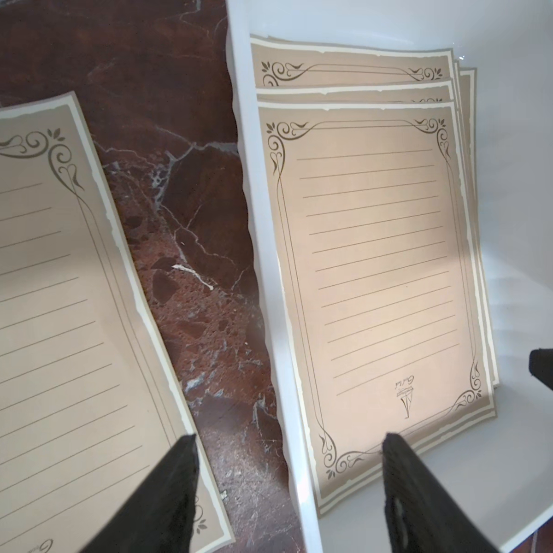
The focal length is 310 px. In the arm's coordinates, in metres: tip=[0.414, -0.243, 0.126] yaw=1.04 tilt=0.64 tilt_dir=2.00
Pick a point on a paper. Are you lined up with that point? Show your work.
Paper: at (20, 409)
Where the gripper would land if lowered straight down: (221, 367)
Offset right in the image ≈ -0.101 m
Offset up in the image ≈ -0.011 m
Image right, in the arm's axes = (cos(yaw), sin(yaw)) = (cos(1.04), sin(1.04)) = (0.506, 0.862)
Image up, in the arm's axes = (-sin(yaw), cos(yaw)) = (-0.862, 0.506)
Move = offset right × image right + offset up × image up = -0.101 × (0.506, 0.862) + (-0.011) × (-0.862, 0.506) = (-0.042, -0.093) m
Target = tip + move = (0.414, -0.243) + (-0.042, -0.093) = (0.372, -0.336) m
Length of the move = √((-0.042)² + (-0.093)²) = 0.102 m
Lined up (within 0.02 m)? 0.102 ≥ 0.02, so no
